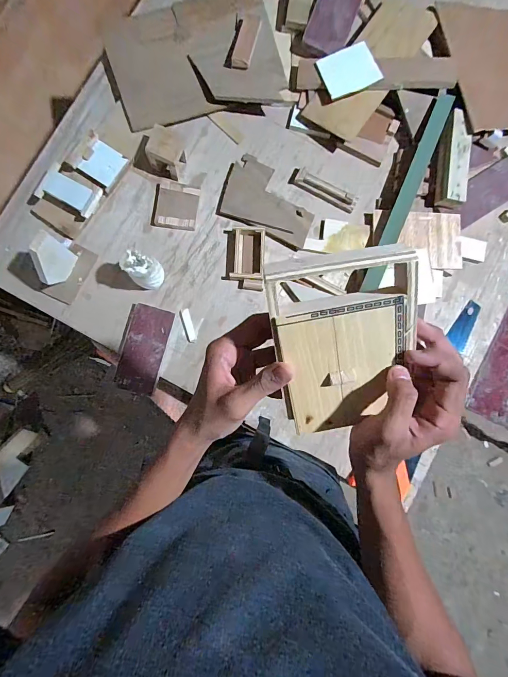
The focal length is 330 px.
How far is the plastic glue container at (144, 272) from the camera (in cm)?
70.4
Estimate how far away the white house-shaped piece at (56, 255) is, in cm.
67.7
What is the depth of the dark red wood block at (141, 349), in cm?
73.8
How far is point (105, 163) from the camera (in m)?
0.745
